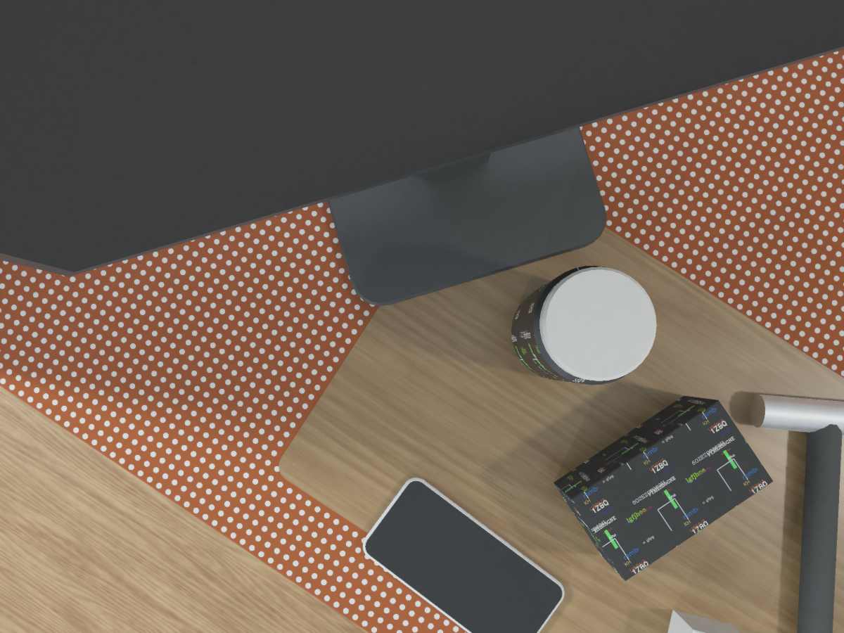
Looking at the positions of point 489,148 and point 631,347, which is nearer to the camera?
point 631,347

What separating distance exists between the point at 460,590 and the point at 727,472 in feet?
0.746

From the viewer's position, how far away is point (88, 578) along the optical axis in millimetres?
1350

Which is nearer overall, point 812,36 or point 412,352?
point 812,36

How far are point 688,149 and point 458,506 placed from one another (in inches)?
14.04

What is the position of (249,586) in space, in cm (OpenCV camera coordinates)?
(-31.1, 48.7, 135.0)

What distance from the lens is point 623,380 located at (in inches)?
24.57

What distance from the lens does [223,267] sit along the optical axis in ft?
2.067

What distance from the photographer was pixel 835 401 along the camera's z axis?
609 millimetres

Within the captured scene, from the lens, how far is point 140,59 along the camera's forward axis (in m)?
0.271

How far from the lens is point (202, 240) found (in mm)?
631

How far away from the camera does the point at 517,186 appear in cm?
62.4

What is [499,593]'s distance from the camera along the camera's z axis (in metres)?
0.605

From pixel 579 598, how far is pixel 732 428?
0.621 ft

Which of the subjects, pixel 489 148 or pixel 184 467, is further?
pixel 184 467

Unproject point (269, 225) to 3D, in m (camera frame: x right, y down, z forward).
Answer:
(-0.128, -0.077, 0.632)

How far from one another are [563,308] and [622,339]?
0.042 metres
